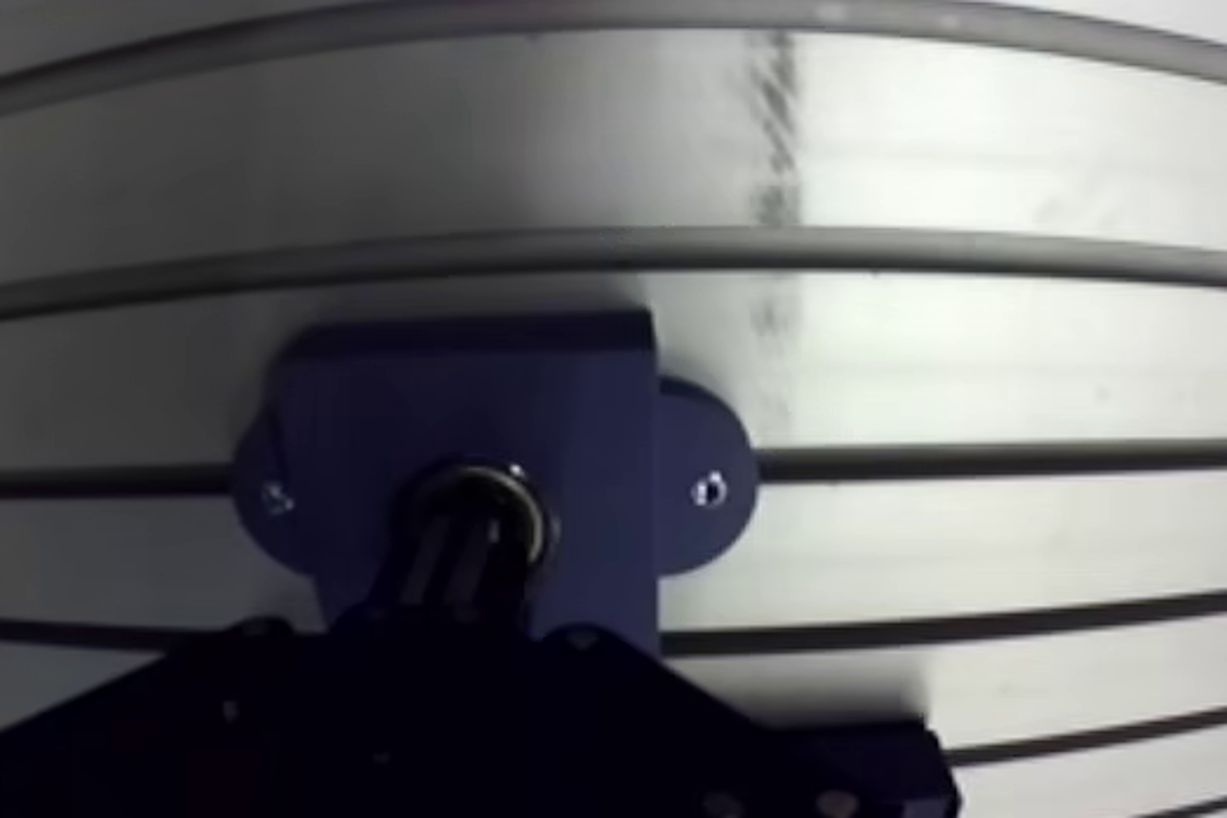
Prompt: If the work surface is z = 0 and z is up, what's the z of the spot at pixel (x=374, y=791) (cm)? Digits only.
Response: 11.4

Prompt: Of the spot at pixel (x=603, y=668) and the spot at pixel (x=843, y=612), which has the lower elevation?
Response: spot at pixel (x=843, y=612)

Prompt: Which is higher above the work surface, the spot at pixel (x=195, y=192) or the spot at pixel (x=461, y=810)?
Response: spot at pixel (x=461, y=810)

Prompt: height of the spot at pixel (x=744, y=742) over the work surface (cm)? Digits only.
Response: 10.0

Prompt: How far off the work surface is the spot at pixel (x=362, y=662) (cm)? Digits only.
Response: 8.8

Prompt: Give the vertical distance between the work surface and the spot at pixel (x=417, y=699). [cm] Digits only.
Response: 9.5

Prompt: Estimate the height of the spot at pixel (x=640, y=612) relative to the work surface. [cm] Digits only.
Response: 2.4

